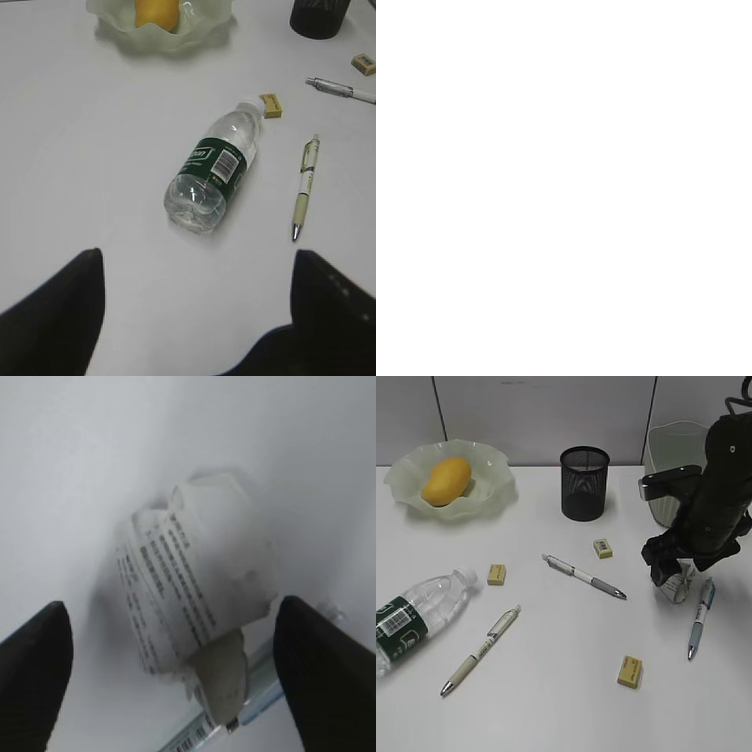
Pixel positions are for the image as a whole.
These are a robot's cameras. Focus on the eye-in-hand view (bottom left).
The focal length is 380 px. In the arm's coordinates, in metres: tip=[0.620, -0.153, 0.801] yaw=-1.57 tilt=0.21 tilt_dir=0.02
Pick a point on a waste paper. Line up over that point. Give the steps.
Waste paper: pixel (193, 587)
Going straight down, the gripper lands at: (175, 630)
Error right in the image ≈ 0.006 m
Error up in the image ≈ 0.014 m
Image right, in the arm's axes = (cos(yaw), sin(yaw)) = (cos(-1.57), sin(-1.57)) = (0.001, -1.000)
Image up, in the arm's axes = (-sin(yaw), cos(yaw)) = (1.000, 0.001)
Move = error right × image right + error up × image up = 0.006 × (0.001, -1.000) + 0.014 × (1.000, 0.001) = (0.014, -0.006) m
New position = tip + move = (0.620, -0.153) + (0.014, -0.006) = (0.634, -0.159) m
Length of the move = √(0.014² + (-0.006)²) = 0.015 m
Lined up to begin with (within 0.02 m)? 0.015 < 0.02, so yes
